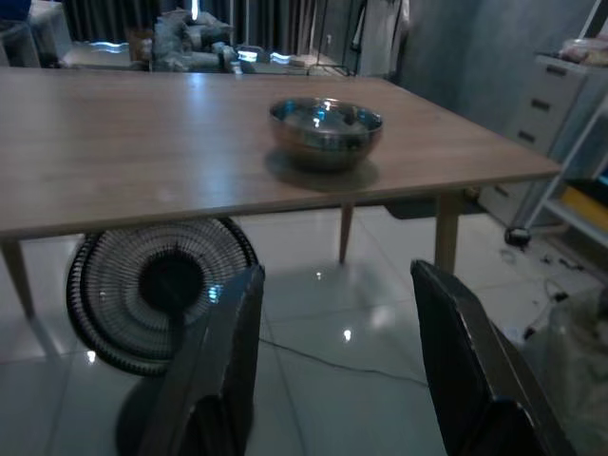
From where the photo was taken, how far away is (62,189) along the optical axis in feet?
1.440

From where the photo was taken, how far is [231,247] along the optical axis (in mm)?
746

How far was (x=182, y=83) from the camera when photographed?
0.883 m

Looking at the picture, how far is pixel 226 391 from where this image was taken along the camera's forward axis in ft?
0.216

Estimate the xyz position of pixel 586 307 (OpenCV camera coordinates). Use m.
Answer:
(0.590, 0.172, 0.816)

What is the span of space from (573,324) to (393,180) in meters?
0.576

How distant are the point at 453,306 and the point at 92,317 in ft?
2.371

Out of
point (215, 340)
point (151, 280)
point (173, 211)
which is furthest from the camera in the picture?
point (151, 280)

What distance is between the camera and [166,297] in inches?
28.70

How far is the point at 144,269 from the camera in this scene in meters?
0.718

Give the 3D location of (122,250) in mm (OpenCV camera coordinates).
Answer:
(-343, 44, 702)

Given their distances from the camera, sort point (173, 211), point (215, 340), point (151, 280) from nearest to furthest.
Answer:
1. point (215, 340)
2. point (173, 211)
3. point (151, 280)

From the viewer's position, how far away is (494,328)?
0.077m

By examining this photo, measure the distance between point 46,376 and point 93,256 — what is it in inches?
19.36

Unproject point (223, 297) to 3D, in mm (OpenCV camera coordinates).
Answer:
(-21, 17, 93)

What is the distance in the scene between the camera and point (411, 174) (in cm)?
55.9

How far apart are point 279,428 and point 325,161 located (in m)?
0.693

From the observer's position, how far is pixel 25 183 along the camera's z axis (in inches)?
17.34

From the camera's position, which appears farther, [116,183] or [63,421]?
[63,421]

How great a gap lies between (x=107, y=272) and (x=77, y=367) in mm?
446

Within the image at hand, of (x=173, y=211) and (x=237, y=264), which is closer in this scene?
(x=173, y=211)

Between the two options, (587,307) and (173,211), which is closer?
(173,211)
